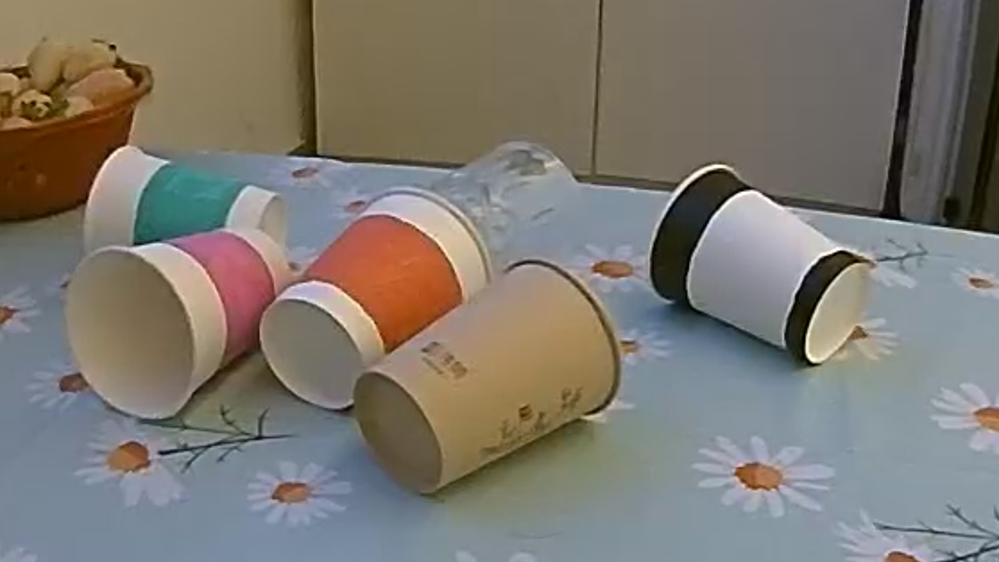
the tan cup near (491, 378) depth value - 39.6 cm
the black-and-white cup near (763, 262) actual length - 10.7 cm
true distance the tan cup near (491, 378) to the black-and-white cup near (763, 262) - 16.7 cm
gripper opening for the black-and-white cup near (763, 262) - 6.4 cm
